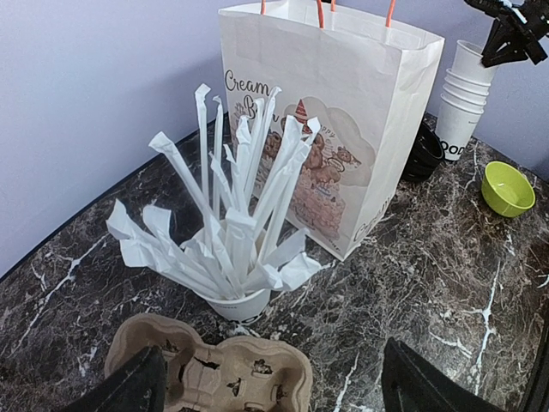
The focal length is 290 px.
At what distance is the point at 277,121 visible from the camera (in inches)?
12.12

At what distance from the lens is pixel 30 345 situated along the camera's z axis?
0.292 meters

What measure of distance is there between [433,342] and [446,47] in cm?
64.0

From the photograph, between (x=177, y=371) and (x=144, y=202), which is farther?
(x=144, y=202)

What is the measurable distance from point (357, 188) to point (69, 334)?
405 mm

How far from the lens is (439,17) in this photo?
507 mm

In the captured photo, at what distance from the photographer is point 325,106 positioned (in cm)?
24.9

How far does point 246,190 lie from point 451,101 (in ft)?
1.393

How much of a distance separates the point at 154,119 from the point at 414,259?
499 millimetres

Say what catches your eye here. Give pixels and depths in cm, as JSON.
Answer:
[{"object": "white paper bag", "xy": [343, 120], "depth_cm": 24.5}, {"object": "brown cardboard cup carrier", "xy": [215, 370], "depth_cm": 25.7}]

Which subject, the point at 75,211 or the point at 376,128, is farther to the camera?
the point at 75,211

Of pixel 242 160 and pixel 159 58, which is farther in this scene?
pixel 159 58

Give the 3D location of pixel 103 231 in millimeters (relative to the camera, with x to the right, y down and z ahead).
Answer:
(-261, 39, 420)

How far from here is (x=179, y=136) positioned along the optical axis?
578 millimetres

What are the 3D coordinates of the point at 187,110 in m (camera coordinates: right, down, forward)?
(-0.160, -0.194, 0.557)

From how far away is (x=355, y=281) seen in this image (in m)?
0.357

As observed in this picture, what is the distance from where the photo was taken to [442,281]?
346mm

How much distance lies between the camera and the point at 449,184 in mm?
462
